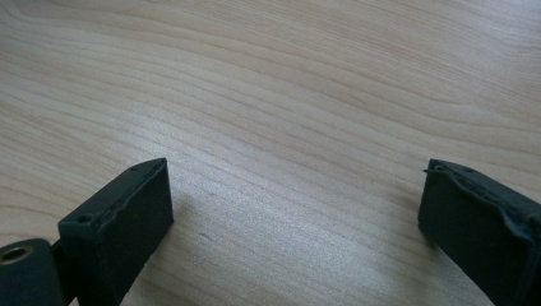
Of the point at (419, 260) and the point at (500, 19), the one in front from the camera's view is the point at (419, 260).
Straight-line distance, the point at (199, 22) to the point at (384, 151): 113 millimeters.
From the lens, the point at (65, 124) is about 117 millimeters away.
The estimated depth of the point at (539, 134) from the camera is 112 millimeters.
Of the point at (422, 43) and the point at (384, 151), the camera is closer to the point at (384, 151).
Measured from the camera, the point at (199, 22) is 146 millimeters away.
The vector from the point at (419, 260) to the point at (422, 43) has a length of 104 millimeters.
